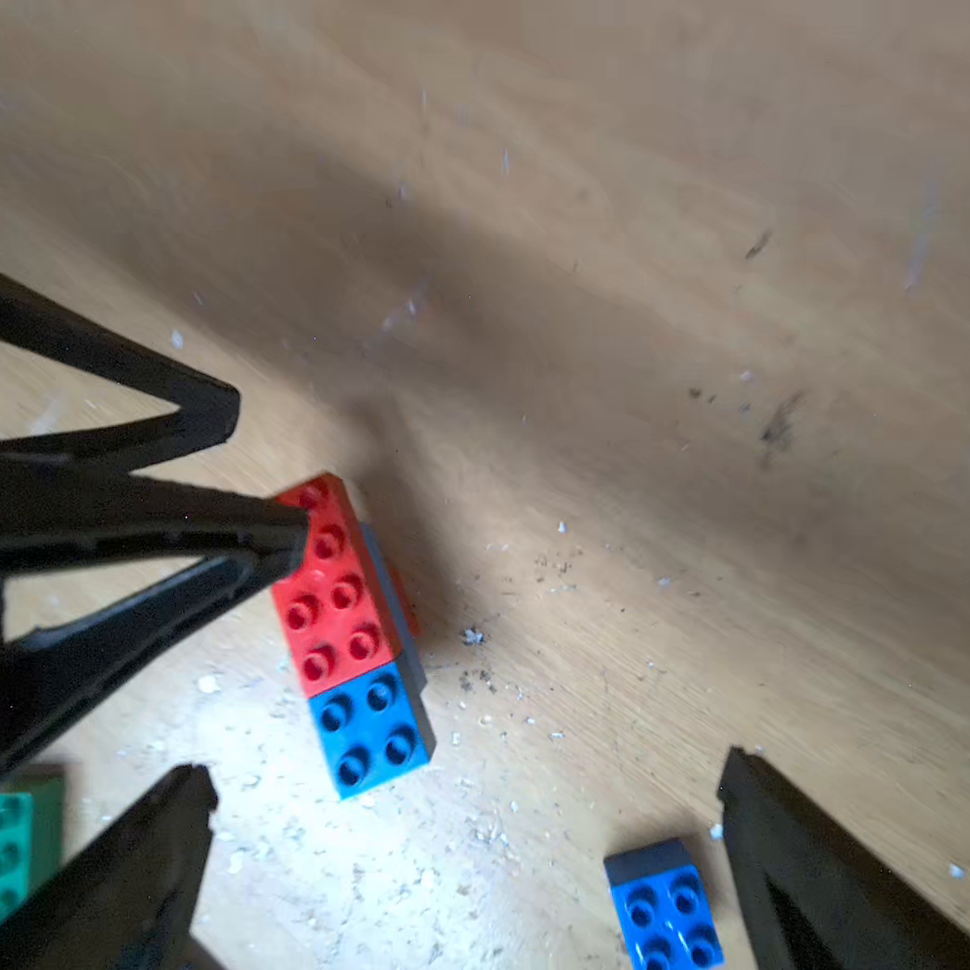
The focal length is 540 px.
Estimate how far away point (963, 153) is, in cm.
23.5
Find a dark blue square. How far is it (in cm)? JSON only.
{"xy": [662, 911], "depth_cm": 19.0}
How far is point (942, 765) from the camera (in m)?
0.205
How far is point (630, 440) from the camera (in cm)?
23.0
